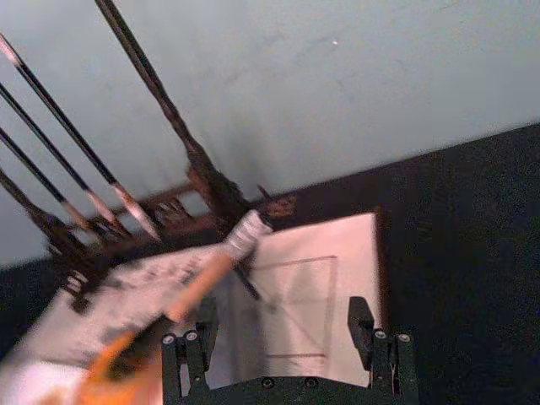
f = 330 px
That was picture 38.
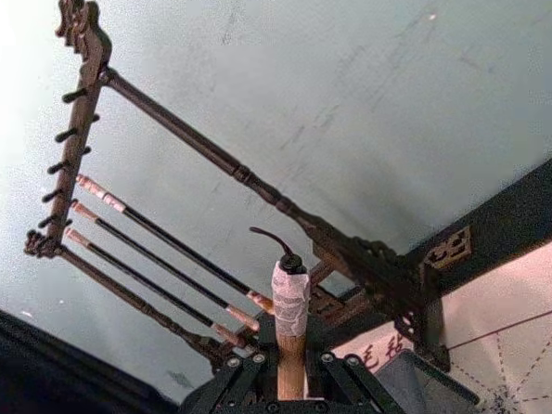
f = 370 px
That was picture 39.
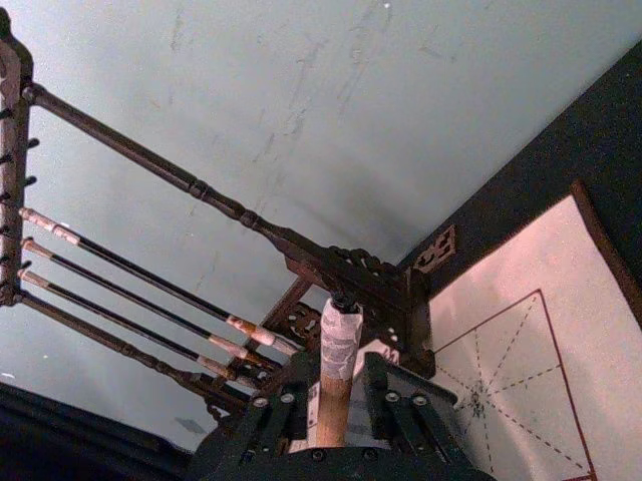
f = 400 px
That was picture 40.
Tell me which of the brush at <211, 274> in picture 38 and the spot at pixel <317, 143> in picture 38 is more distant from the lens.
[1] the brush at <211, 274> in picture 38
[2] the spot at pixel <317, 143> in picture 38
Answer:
[2] the spot at pixel <317, 143> in picture 38
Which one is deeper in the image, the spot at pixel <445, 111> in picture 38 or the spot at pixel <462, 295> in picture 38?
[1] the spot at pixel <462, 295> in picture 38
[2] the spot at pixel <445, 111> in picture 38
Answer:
[2] the spot at pixel <445, 111> in picture 38
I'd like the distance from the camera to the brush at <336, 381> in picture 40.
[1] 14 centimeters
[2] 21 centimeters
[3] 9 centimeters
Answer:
[1] 14 centimeters
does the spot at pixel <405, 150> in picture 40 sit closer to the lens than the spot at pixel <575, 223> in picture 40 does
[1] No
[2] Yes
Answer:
[1] No
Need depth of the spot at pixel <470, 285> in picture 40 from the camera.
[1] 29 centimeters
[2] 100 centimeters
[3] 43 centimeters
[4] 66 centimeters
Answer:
[1] 29 centimeters
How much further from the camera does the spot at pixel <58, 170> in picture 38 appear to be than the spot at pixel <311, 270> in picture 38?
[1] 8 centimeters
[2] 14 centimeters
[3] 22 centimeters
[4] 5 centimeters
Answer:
[3] 22 centimeters
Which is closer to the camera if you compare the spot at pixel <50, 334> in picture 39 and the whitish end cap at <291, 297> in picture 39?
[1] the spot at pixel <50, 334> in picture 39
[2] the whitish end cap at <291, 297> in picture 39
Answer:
[2] the whitish end cap at <291, 297> in picture 39
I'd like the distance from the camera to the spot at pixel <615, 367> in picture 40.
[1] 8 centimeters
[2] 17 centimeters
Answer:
[2] 17 centimeters
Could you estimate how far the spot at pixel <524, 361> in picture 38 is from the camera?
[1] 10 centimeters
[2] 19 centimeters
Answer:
[2] 19 centimeters
